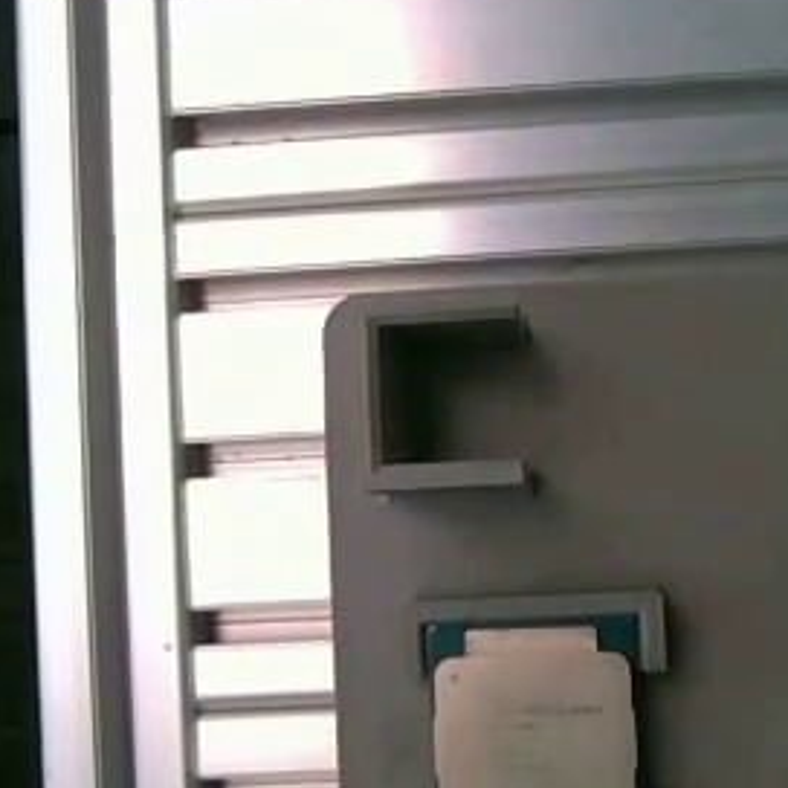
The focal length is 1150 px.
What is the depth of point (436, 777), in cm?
26.2
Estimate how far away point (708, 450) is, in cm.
26.4
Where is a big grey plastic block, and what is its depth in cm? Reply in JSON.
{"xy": [433, 357], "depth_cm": 26.6}
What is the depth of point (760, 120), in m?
0.273
